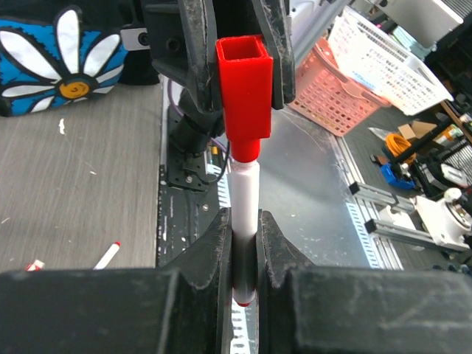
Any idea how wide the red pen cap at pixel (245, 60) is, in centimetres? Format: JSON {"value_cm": 1.2}
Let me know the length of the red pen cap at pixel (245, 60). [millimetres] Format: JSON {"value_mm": 34}
